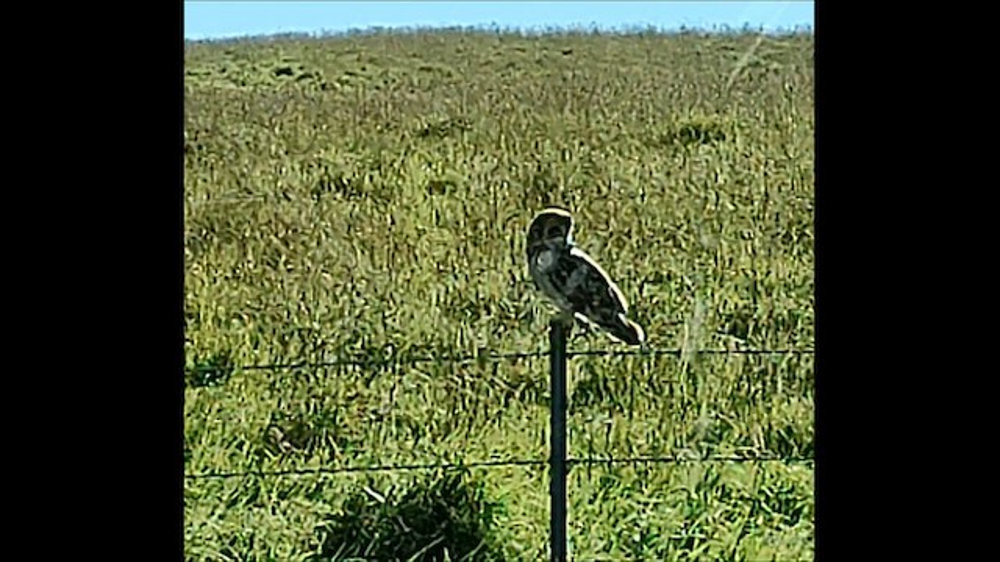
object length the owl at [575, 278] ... 0.4 m.
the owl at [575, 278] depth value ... 4.7 m.
